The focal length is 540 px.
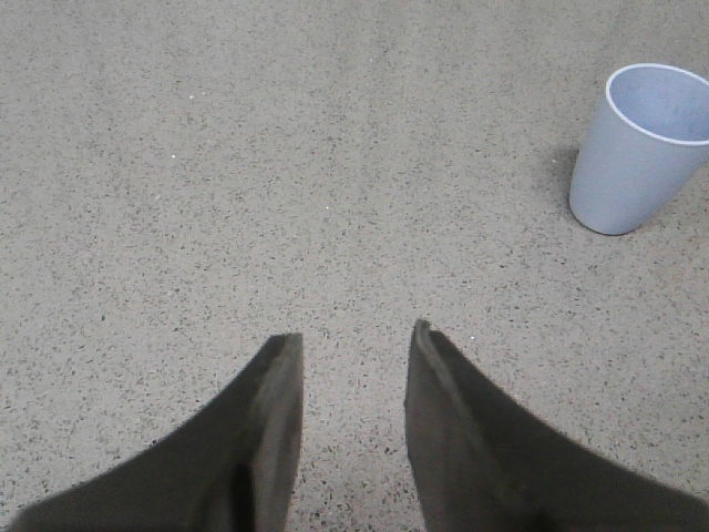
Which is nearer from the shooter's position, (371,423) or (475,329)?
(371,423)

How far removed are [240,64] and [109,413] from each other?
338mm

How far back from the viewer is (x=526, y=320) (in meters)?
0.36

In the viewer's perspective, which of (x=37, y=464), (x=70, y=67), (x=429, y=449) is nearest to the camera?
(x=429, y=449)

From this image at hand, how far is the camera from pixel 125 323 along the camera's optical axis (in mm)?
353

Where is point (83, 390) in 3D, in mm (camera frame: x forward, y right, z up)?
(325, -161, -89)

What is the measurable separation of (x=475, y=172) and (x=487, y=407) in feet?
1.24

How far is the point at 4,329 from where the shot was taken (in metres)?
0.35

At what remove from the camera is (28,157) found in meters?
0.44

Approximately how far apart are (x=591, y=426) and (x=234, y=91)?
390 millimetres

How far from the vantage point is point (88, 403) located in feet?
1.05

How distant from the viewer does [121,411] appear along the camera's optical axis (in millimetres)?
319

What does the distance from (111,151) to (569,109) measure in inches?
15.77

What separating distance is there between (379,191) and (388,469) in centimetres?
20.9

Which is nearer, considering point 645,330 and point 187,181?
point 645,330

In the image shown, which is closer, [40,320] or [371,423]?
[371,423]

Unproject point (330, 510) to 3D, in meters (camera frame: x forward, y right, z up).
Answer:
(0.292, -0.013, -0.143)

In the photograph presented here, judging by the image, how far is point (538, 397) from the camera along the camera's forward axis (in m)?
0.33

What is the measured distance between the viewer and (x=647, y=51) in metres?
0.56

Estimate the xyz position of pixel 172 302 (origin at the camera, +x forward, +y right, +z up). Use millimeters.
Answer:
(363, -122, -40)

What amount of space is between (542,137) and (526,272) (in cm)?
14.6

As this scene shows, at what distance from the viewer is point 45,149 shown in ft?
1.46

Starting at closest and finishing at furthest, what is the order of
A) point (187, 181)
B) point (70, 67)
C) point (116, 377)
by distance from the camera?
point (116, 377) → point (187, 181) → point (70, 67)
